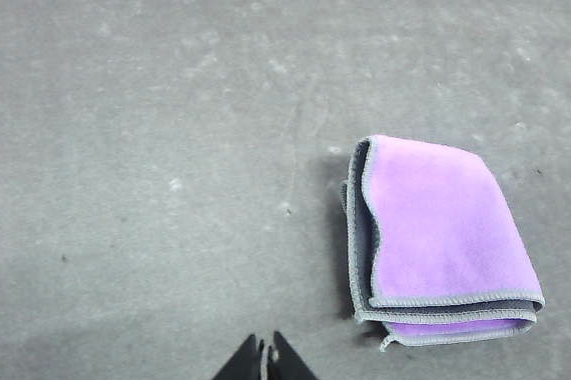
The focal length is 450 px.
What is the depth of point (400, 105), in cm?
38.4
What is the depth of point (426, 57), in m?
0.418
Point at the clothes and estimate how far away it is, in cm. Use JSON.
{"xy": [441, 240], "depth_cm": 29.6}
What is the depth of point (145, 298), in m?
0.273
